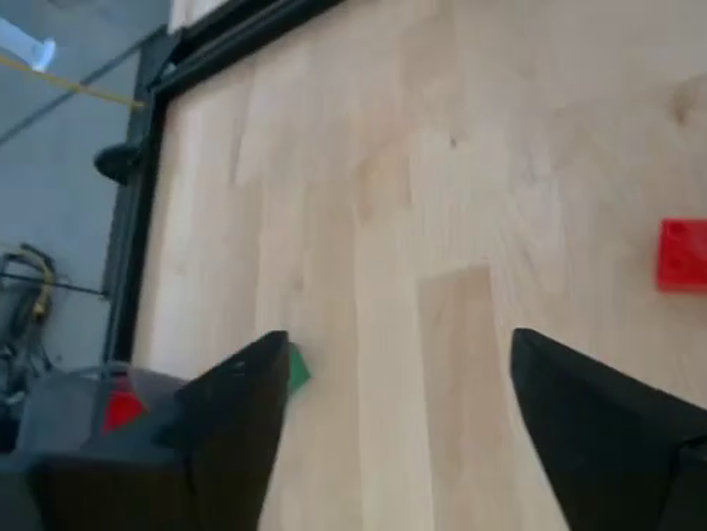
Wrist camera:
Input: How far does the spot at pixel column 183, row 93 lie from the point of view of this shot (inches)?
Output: ~21.2 in
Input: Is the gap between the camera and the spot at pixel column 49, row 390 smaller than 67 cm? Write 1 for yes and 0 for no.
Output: 1
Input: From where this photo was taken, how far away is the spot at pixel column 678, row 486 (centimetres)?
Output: ~5.5 cm
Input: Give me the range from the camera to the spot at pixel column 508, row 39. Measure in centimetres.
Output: ~32.1 cm
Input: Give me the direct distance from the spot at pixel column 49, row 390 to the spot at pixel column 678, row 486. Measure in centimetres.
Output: ~42.6 cm
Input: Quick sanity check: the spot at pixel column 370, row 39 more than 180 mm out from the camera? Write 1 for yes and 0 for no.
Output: 1
